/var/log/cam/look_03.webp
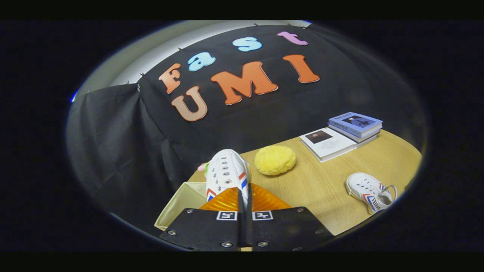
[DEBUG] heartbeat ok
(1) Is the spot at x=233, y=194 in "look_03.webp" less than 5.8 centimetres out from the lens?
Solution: no
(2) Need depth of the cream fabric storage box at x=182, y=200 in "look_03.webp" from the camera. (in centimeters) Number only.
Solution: 27.4
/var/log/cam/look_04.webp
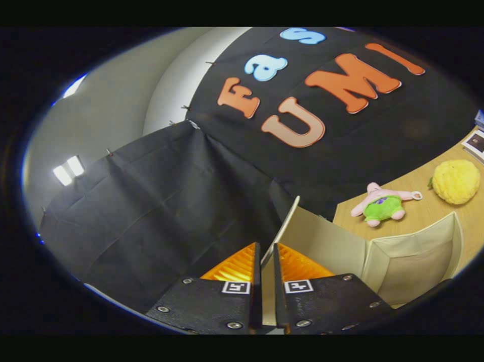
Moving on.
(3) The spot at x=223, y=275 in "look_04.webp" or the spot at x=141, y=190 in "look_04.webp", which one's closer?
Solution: spot at x=223, y=275 in "look_04.webp"
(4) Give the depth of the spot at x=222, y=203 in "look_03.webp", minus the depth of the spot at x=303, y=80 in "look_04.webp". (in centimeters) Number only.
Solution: -46.8
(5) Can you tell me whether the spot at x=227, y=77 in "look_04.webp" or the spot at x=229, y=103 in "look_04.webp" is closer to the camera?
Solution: spot at x=227, y=77 in "look_04.webp"
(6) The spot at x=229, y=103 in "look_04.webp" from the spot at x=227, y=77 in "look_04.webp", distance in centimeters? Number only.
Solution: 18.8
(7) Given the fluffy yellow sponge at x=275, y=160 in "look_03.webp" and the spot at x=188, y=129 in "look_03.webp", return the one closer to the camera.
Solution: fluffy yellow sponge at x=275, y=160 in "look_03.webp"
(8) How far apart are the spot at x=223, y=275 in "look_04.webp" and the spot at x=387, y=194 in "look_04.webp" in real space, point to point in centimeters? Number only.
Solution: 53.7
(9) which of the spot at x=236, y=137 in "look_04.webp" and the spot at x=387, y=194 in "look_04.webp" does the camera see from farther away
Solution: spot at x=236, y=137 in "look_04.webp"
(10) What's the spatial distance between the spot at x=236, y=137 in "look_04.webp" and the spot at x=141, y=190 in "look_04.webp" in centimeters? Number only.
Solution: 64.4
